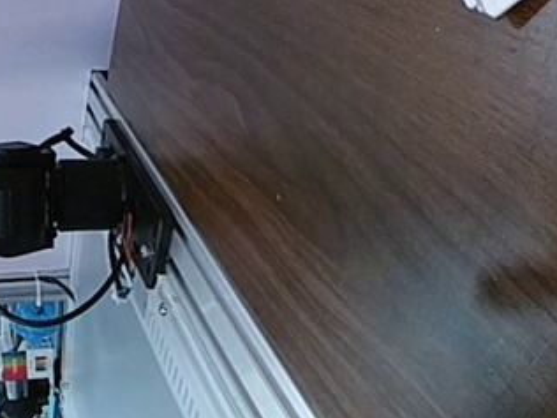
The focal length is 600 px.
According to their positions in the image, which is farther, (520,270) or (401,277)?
(401,277)

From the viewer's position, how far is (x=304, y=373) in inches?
11.31

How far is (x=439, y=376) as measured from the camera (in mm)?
209

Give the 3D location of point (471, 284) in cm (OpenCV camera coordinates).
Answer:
(6.6, 2.5, 19.7)

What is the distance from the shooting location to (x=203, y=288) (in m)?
0.39

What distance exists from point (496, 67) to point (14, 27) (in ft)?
1.79

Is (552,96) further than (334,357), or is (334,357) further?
(334,357)

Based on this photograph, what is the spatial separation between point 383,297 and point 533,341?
0.07m

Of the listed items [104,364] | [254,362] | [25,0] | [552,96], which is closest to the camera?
[552,96]

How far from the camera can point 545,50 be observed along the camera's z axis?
6.66 inches

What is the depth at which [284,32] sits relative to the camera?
0.30 metres

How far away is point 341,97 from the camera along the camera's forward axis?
26.1 cm

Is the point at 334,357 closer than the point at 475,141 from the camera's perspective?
No

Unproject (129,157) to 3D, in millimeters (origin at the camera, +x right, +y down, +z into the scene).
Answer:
(-128, -45, 505)

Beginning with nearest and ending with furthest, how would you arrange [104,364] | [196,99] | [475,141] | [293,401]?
[475,141], [293,401], [196,99], [104,364]

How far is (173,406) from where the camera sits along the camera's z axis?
0.44 meters

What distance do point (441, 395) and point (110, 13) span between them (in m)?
0.55

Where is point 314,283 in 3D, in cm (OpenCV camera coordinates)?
(1.7, 3.5, 27.9)

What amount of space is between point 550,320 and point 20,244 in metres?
0.39

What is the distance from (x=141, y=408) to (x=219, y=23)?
1.120 ft

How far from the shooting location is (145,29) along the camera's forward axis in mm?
496

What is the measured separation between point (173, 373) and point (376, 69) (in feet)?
0.96

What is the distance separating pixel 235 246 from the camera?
350 mm
